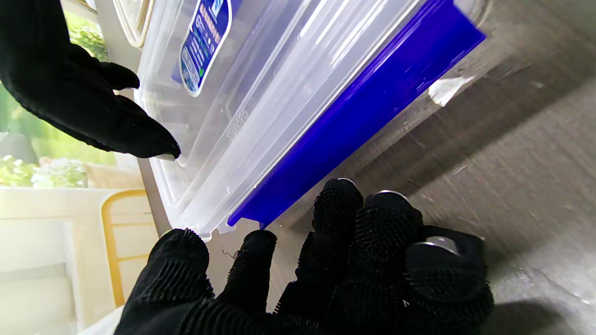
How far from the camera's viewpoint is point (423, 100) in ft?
0.385

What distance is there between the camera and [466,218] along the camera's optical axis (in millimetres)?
108

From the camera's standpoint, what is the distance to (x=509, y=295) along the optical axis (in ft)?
0.328

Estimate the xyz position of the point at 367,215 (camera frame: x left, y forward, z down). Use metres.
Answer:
(-0.030, 0.099, 0.015)

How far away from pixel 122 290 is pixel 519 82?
43.3 centimetres

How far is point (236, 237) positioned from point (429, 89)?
19.1cm

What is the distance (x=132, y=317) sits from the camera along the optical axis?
81mm

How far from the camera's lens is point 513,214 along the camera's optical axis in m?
0.098

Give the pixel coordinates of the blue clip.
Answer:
[354,117]

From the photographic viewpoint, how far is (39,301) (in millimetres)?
274

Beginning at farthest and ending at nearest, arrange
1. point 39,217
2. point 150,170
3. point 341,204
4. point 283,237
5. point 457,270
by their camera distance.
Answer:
point 150,170
point 39,217
point 283,237
point 341,204
point 457,270

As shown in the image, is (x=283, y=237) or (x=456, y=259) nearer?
(x=456, y=259)

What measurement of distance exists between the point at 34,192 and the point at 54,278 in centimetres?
11.8

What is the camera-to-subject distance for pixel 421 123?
118mm

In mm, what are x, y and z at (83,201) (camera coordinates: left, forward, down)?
(299, 363, 34)

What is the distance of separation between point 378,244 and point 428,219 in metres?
0.039

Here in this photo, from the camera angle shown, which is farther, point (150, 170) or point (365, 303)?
point (150, 170)

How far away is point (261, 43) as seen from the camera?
0.609 ft
